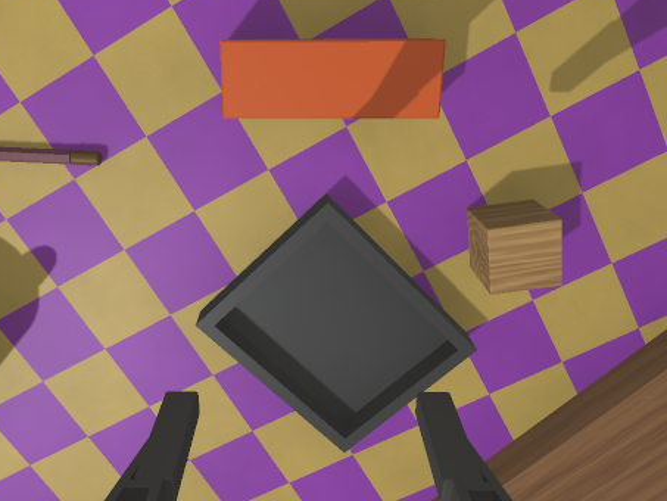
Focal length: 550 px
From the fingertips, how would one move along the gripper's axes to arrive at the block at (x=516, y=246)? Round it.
Right 10 cm, up 1 cm and forward 10 cm.

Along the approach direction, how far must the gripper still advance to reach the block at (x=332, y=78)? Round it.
11 cm.

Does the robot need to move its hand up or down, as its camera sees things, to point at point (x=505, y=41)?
Up.

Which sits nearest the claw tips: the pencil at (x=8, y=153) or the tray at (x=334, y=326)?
The tray.

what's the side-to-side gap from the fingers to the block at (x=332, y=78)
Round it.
Right 1 cm.

